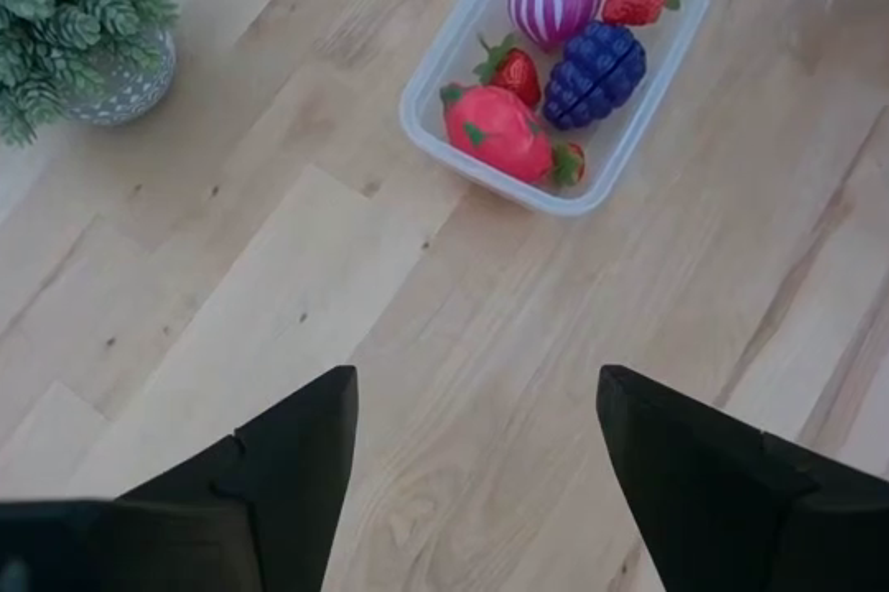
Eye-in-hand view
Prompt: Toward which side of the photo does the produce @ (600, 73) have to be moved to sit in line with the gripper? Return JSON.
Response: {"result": "left"}

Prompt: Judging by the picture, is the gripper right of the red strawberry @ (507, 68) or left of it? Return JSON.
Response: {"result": "left"}

